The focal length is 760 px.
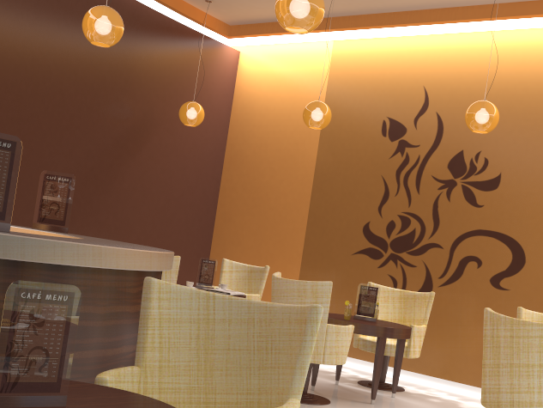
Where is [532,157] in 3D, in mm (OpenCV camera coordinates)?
(2673, -474, 7749)

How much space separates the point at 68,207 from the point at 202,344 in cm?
264

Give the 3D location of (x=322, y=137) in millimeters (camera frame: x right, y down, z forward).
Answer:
(636, -821, 9404)

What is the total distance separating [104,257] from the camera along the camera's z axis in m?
3.42

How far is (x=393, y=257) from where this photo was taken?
28.1ft

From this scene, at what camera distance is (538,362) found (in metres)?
4.75

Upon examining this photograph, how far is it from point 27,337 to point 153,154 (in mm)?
7403

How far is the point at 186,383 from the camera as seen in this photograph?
2969mm

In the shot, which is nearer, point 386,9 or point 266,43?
point 386,9

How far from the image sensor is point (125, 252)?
3.54 meters

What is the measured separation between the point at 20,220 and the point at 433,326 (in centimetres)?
444

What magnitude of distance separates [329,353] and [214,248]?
4407 mm

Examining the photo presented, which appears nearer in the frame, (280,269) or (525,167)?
(525,167)

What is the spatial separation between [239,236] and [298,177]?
1.16 meters

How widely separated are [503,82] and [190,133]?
3923 mm

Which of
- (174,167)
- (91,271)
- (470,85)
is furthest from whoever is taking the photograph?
(174,167)

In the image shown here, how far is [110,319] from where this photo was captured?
11.7ft

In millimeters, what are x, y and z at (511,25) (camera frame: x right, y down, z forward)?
(2509, -1860, 7965)

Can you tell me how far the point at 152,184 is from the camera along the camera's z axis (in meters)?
9.34

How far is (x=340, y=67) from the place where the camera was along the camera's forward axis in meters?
9.38

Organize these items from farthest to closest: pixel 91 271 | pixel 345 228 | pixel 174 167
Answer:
pixel 174 167 > pixel 345 228 > pixel 91 271

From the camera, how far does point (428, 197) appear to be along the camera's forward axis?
27.6 ft
